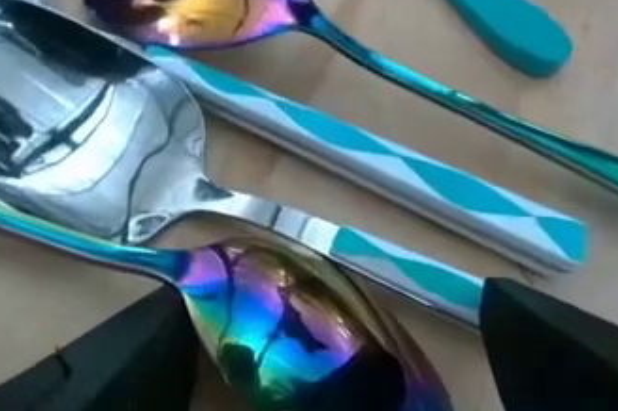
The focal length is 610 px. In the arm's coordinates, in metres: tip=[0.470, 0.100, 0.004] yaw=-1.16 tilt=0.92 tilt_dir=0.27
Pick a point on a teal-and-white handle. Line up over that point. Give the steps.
Teal-and-white handle: pixel (428, 195)
Going straight down, the gripper lands at: (339, 299)
Error right in the image ≈ 0.016 m
Error up in the image ≈ 0.018 m
Image right, in the arm's axes = (cos(yaw), sin(yaw)) = (cos(-1.16), sin(-1.16)) = (0.399, -0.917)
Image up, in the arm's axes = (-sin(yaw), cos(yaw)) = (0.917, 0.399)
Move = error right × image right + error up × image up = 0.016 × (0.399, -0.917) + 0.018 × (0.917, 0.399) = (0.023, -0.007) m
Goal = tip + move = (0.470, 0.100) + (0.023, -0.007) = (0.493, 0.093) m
Length of the move = √(0.023² + (-0.007)²) = 0.024 m
Lined up before moving (within 0.02 m)? 0.024 ≥ 0.02, so no
